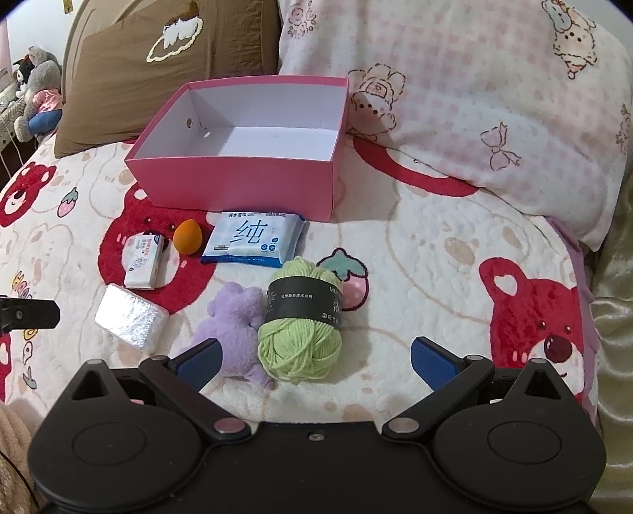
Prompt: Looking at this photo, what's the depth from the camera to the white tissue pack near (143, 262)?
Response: approximately 34.0 centimetres

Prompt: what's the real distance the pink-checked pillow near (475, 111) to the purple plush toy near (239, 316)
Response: approximately 41.4 centimetres

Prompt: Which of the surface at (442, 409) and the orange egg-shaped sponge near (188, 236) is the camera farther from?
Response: the orange egg-shaped sponge near (188, 236)

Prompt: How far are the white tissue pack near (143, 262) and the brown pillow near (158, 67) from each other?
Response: approximately 39.6 centimetres

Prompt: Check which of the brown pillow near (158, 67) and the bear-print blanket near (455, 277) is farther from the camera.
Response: the brown pillow

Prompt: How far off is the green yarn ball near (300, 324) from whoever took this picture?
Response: approximately 25.3 centimetres

